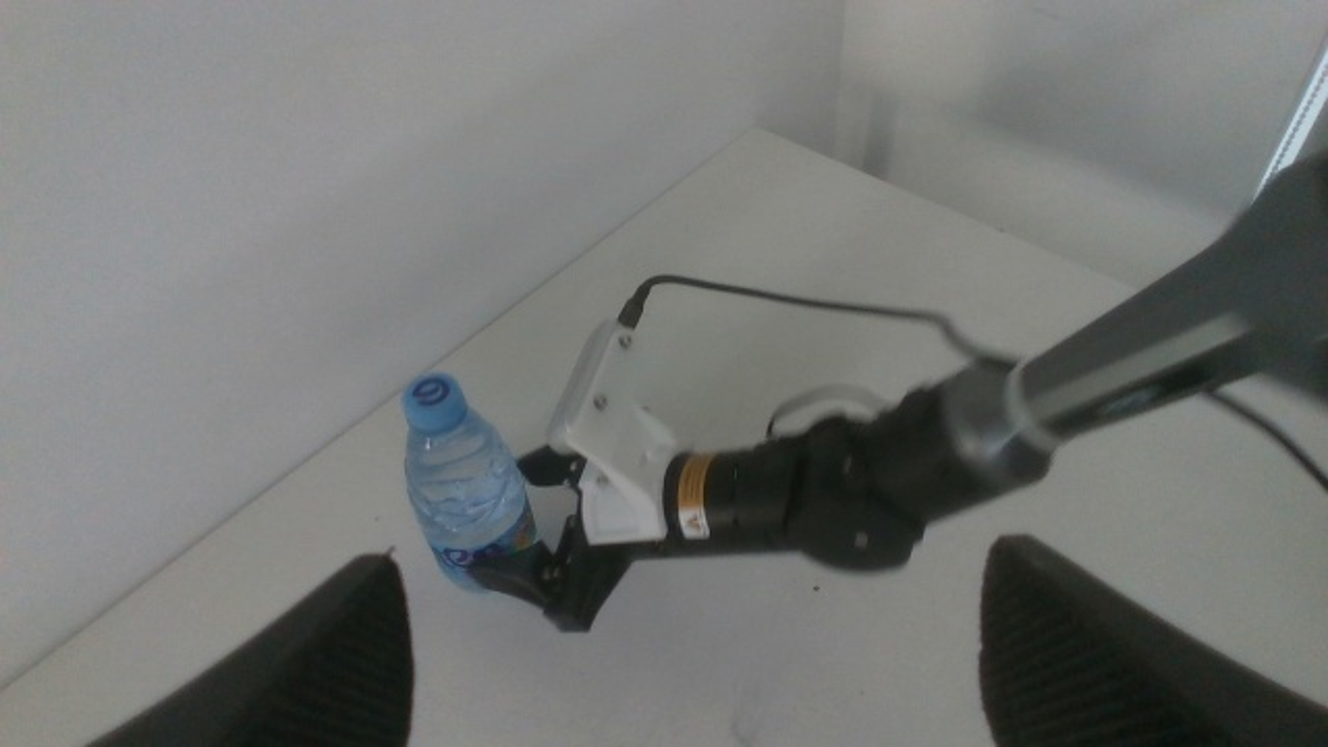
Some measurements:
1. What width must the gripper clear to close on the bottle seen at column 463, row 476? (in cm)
The real width of the bottle seen at column 463, row 476 is roughly 6 cm.
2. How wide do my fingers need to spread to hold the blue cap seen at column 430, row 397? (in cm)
The blue cap seen at column 430, row 397 is approximately 3 cm in width.
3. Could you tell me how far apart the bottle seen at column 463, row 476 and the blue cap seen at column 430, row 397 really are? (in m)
Straight-line distance, the bottle seen at column 463, row 476 to the blue cap seen at column 430, row 397: 0.06 m.
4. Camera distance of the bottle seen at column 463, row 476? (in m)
From where the picture was taken, the bottle seen at column 463, row 476 is about 0.52 m away.
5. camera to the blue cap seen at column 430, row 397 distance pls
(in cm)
Relative to the camera, the blue cap seen at column 430, row 397 sits at a depth of 49 cm.
